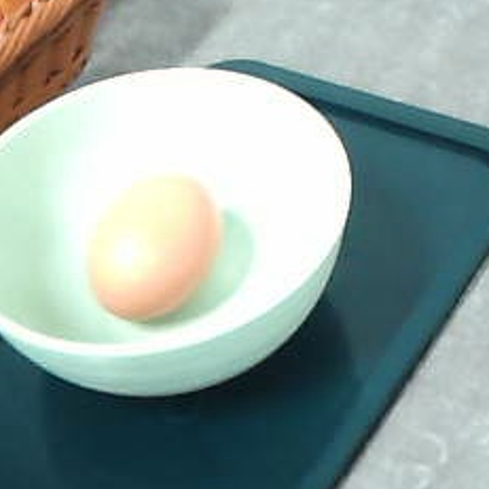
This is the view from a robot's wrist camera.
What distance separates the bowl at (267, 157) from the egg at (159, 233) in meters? 0.049
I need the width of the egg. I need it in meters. 0.045
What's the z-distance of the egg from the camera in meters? 0.339
